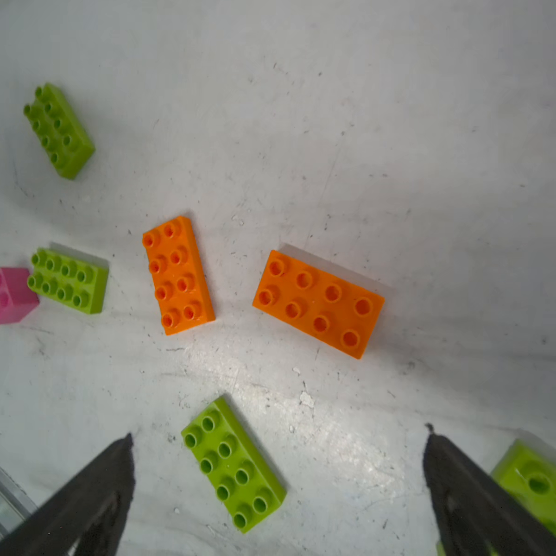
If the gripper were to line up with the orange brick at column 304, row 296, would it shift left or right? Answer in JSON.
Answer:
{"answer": "right"}
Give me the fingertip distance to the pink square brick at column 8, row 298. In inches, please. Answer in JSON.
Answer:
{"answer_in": 9.8}
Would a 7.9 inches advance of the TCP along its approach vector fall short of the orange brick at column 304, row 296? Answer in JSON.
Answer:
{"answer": false}
